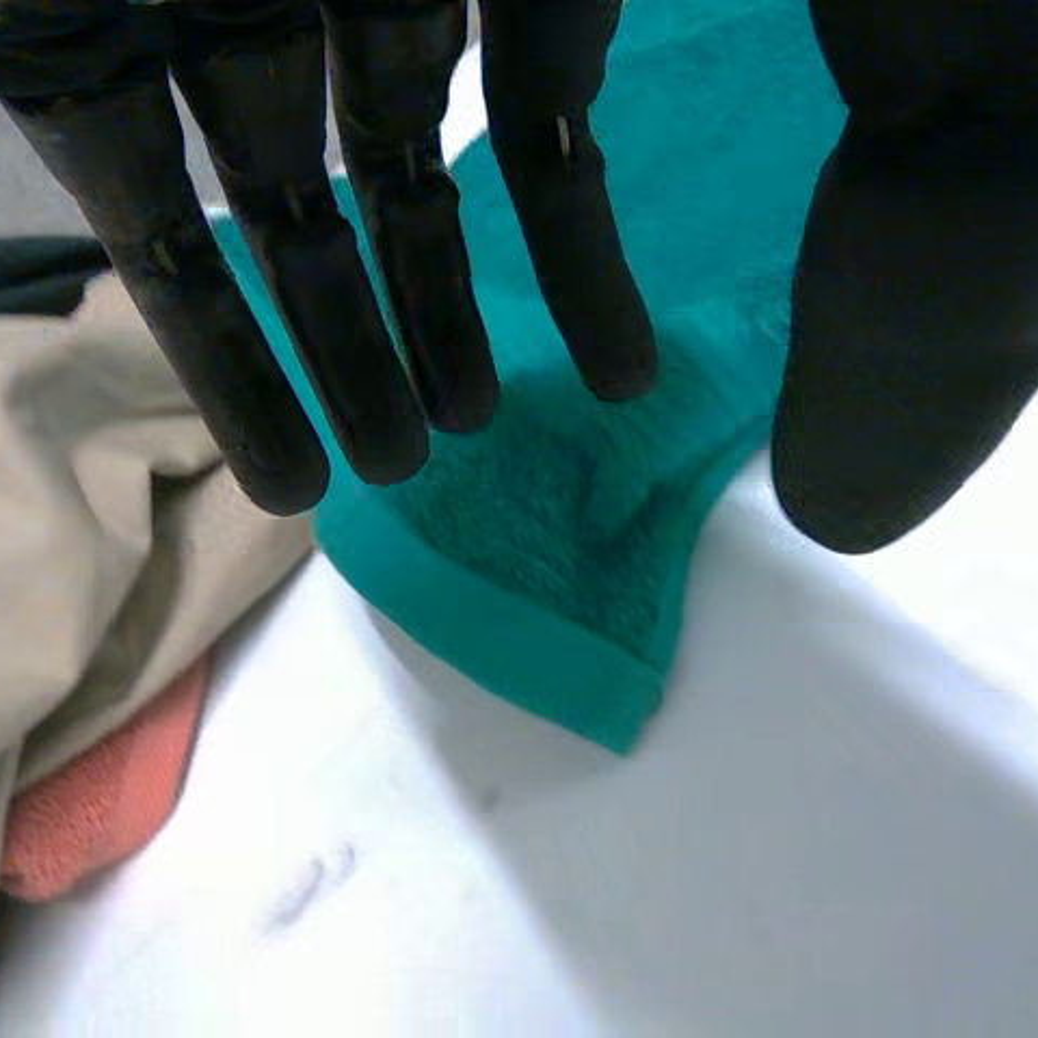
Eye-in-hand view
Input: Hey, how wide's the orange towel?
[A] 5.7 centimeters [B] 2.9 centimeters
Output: B
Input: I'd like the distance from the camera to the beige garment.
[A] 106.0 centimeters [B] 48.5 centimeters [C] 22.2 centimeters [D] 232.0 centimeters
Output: C
